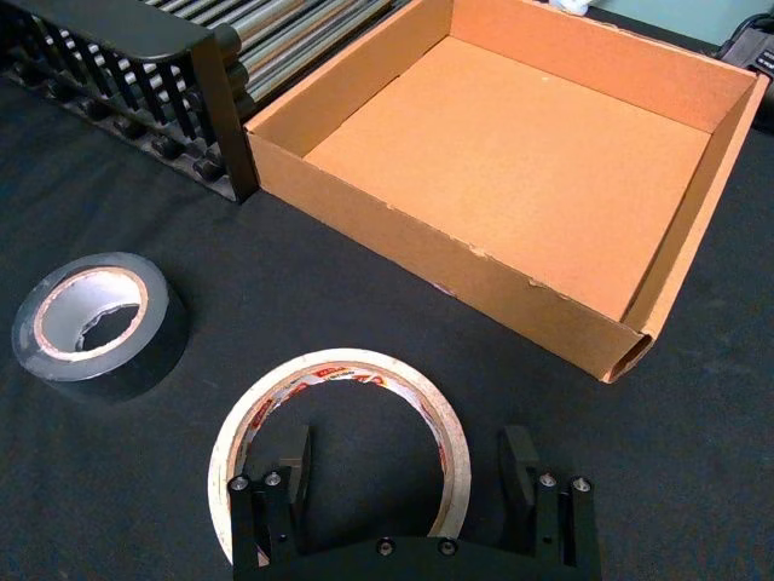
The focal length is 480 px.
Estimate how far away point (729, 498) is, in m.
0.173
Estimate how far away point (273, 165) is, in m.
0.233
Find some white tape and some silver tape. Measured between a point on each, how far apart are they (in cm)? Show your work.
White tape: at (327, 370), depth ≈ 19.6 cm
Silver tape: at (146, 345), depth ≈ 18.0 cm
Difference across the image ≈ 6.8 cm
Depth difference = 19.6 - 18.0 = 1.6 cm
Distance = √(difference across the image² + depth difference²) = √(6.8² + 1.6²) = 7.0 cm
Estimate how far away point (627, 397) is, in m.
0.194
